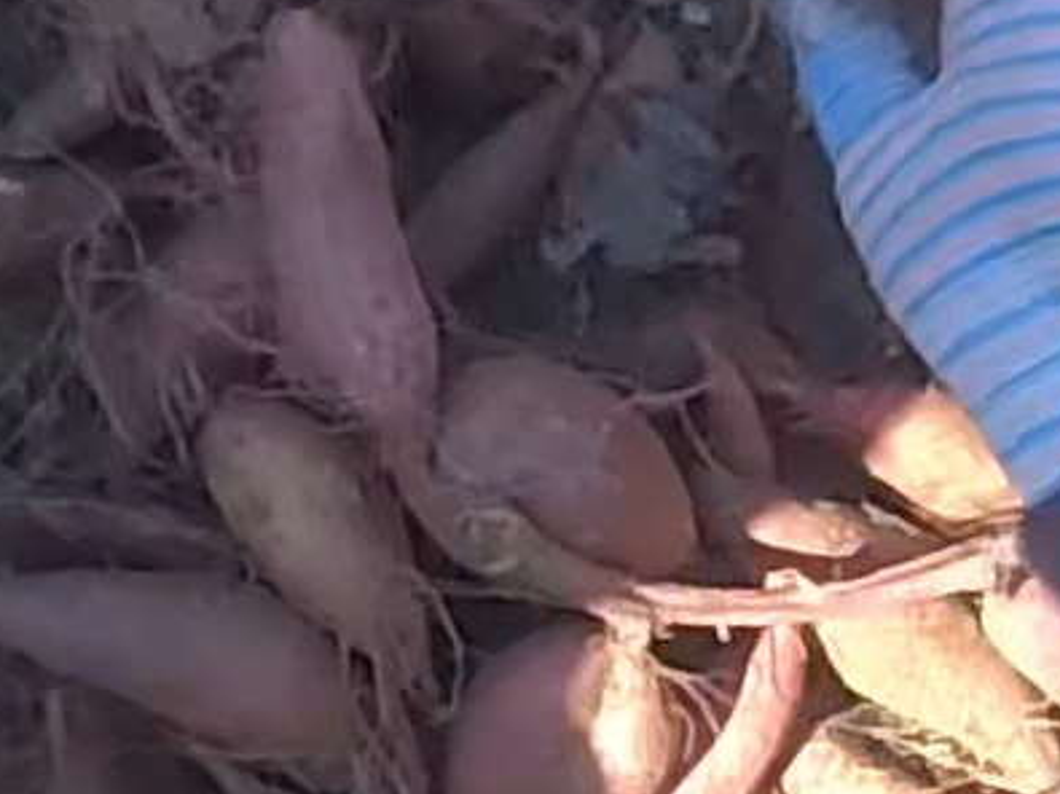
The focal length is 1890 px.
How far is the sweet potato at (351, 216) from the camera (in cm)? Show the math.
Edge pixels: (271, 25), (399, 481)
True span: about 9.7 cm
Span in the image = sqrt((399 - 271)^2 + (481 - 25)^2) = 474 px
Depth = focal length * true span / span in the image = 1890 * 9.7 / 474 = 38.7 cm
